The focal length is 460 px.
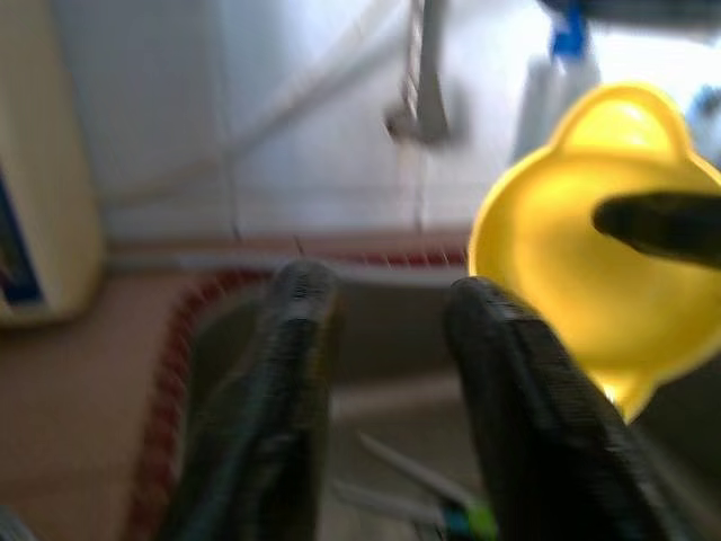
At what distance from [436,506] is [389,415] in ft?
0.324

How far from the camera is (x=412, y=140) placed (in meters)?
0.451

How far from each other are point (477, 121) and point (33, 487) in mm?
443

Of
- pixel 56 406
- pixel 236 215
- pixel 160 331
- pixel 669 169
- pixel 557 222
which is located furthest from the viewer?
pixel 236 215

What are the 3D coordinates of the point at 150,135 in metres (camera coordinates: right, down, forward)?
(-0.182, -0.113, 0.383)

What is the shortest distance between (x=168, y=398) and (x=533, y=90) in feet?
1.299

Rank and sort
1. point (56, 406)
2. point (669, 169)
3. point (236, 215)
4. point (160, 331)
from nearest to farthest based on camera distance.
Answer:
point (669, 169), point (56, 406), point (160, 331), point (236, 215)

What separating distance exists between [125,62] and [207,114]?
0.070 meters

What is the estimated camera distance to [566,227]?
0.612 ft

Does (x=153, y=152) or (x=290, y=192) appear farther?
(x=290, y=192)

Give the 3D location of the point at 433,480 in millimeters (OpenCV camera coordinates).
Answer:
(59, 183, 391)

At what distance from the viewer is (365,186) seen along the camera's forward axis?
0.459 meters

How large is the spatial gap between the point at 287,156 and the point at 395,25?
0.150 m

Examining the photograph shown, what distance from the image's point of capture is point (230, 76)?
0.383 m

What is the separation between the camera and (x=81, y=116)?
363mm

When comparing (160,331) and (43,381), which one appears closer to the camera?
(43,381)

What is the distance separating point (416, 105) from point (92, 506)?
0.391 metres

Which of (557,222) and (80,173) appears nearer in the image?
(557,222)

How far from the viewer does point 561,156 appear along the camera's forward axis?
0.181m

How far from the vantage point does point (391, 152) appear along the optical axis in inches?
17.73

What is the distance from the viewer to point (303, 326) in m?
0.073

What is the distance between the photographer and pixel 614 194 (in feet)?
0.580

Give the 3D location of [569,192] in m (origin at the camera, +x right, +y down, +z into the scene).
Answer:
(0.083, -0.031, 0.184)
